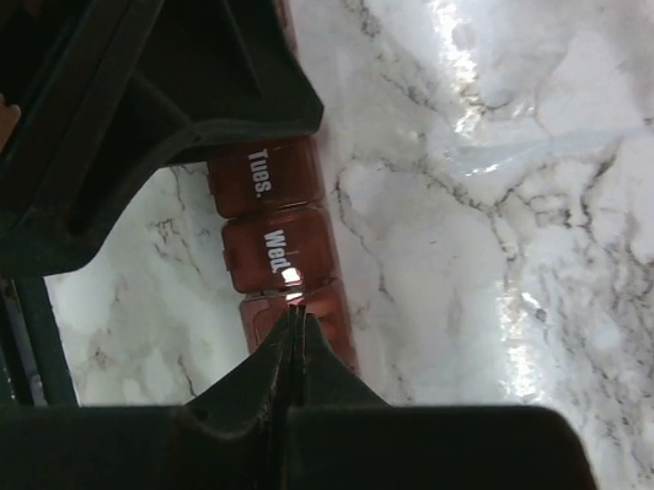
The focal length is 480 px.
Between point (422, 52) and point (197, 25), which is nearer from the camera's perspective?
point (197, 25)

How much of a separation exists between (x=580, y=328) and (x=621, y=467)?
0.06 meters

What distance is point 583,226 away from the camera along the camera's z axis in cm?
17.6

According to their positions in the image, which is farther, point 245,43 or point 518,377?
point 518,377

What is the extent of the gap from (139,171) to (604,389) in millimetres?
182

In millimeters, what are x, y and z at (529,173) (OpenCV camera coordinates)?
(74, -26, 178)

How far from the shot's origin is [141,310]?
0.22 meters

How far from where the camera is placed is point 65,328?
0.23m

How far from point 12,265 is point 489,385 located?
0.561 feet

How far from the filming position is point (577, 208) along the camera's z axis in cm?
17.6

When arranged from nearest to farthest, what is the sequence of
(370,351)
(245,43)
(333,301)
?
1. (245,43)
2. (333,301)
3. (370,351)

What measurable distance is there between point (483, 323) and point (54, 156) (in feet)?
0.53

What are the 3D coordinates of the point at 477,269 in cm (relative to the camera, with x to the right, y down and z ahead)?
(5.7, 0.9, 18.5)

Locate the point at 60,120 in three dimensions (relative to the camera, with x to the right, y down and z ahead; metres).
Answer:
(-0.037, -0.017, 0.066)

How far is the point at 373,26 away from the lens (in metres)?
0.18

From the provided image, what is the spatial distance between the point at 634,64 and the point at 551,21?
3.2 centimetres

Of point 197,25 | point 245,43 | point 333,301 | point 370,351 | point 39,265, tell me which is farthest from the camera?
point 370,351

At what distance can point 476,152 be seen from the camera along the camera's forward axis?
0.591 feet

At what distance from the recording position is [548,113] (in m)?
0.17

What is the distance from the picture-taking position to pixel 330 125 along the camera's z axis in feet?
0.62

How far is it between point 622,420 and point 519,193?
0.10 m

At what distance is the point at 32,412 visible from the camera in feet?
0.11
